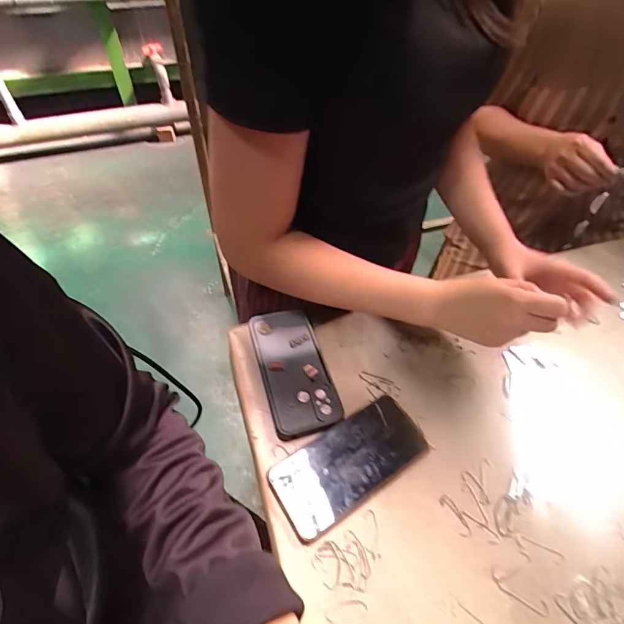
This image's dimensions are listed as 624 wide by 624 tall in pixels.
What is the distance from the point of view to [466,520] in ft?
1.245

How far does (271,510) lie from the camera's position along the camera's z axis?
1.236ft

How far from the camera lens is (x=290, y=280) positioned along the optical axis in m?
0.374

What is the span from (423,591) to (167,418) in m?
0.277

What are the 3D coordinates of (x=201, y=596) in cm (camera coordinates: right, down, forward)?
(-6.4, 16.4, 21.8)

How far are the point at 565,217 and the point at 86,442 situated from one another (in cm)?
87.7

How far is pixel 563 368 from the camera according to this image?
0.507m

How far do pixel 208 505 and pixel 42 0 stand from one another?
2285 millimetres

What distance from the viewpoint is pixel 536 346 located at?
0.521 m

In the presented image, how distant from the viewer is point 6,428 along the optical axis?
161 mm

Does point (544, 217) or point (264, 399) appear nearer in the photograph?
point (264, 399)

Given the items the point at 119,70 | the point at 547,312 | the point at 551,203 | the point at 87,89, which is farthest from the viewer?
the point at 87,89

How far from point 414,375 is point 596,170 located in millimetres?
423

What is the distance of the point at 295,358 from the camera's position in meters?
0.474

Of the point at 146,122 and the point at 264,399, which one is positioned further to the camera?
the point at 146,122

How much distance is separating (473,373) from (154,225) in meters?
1.632

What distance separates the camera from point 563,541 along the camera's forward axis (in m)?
0.370

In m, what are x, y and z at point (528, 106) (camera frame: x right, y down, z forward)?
(0.415, -0.395, 0.726)

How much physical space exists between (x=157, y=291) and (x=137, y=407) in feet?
4.590

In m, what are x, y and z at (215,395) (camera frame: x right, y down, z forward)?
(-0.333, 0.289, 1.306)

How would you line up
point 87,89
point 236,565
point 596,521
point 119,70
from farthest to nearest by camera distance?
point 87,89 > point 119,70 > point 596,521 > point 236,565

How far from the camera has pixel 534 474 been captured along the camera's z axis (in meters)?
0.411

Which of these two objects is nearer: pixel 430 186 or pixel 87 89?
pixel 430 186
